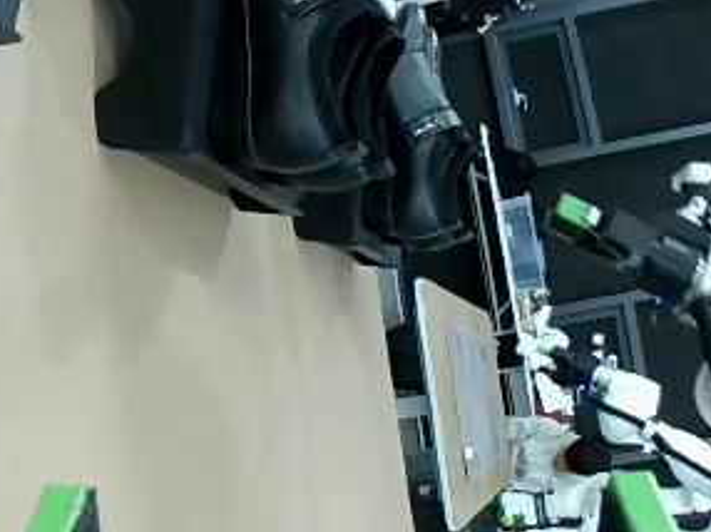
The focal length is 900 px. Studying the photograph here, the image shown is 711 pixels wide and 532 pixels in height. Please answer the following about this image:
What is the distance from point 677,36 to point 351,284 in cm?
421.9

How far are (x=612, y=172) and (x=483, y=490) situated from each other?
112.22 inches

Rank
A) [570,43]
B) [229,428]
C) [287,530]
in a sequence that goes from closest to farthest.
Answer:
[229,428] → [287,530] → [570,43]

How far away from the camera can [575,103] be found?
488.9cm

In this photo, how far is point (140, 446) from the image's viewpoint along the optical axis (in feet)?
1.828

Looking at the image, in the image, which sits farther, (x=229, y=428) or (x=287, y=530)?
(x=287, y=530)

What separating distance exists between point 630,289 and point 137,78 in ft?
15.018

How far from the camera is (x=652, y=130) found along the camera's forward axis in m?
4.739

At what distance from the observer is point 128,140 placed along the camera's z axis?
0.570m

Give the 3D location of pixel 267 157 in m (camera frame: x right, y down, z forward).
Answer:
(-0.058, -0.071, 0.592)

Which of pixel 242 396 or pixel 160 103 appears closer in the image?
pixel 160 103

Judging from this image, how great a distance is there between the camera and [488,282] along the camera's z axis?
4.602 m

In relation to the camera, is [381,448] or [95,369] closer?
[95,369]

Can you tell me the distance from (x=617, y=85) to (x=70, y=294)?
4.711 metres

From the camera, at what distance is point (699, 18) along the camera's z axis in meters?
4.650

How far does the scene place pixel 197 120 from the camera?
1.843 feet

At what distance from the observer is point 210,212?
0.732m

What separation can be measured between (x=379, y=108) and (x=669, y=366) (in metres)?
4.464

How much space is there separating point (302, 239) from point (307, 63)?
0.389 m

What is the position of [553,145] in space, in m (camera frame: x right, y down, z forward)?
(1.107, -0.673, 4.938)

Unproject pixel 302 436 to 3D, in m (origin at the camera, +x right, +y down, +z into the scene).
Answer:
(-0.051, 0.162, 0.844)

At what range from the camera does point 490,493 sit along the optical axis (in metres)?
2.504

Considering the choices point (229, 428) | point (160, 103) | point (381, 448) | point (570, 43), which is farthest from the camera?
point (570, 43)
